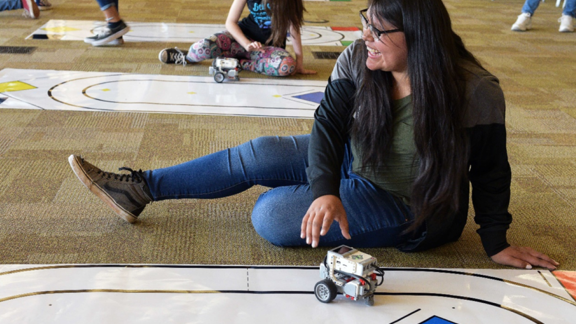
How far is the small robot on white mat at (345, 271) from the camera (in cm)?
143.8
